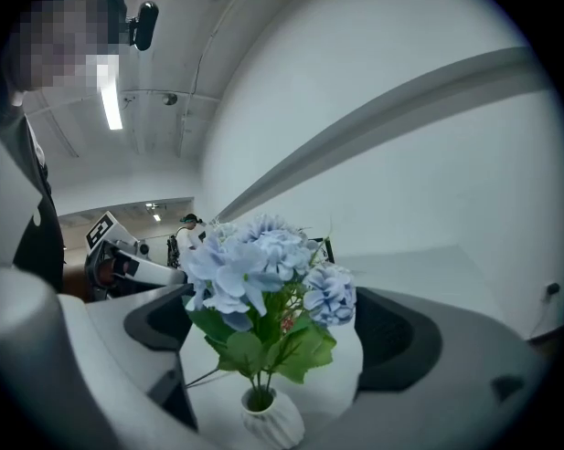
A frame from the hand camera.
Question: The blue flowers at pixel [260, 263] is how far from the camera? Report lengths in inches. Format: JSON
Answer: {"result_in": 3.2}

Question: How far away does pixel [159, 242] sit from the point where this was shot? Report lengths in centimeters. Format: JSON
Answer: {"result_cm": 330.4}

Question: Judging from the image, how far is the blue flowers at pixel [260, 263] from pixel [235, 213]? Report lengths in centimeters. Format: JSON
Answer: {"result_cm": 197.9}

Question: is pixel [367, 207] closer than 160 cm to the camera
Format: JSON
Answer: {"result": true}

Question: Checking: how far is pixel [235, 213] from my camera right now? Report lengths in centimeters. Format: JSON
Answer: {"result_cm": 193.5}

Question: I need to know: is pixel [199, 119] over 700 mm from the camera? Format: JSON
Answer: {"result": true}

